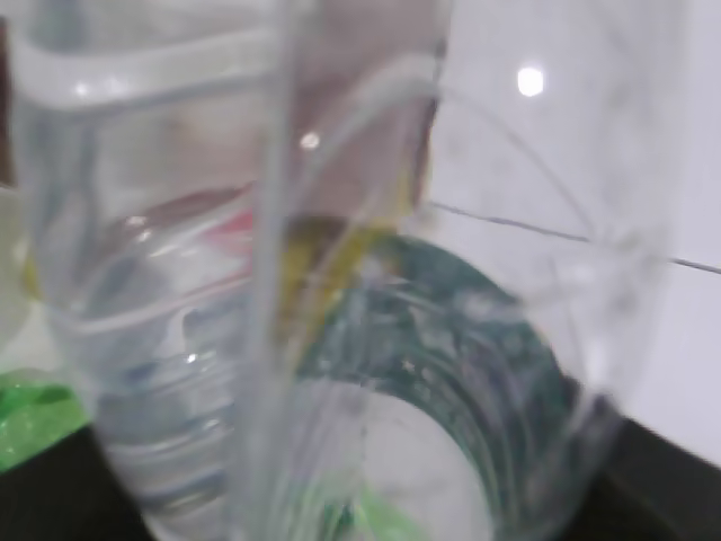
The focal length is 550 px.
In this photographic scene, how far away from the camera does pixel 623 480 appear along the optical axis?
0.066 meters

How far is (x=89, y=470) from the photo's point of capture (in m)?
0.069

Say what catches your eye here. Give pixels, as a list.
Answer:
- cestbon (337, 293)
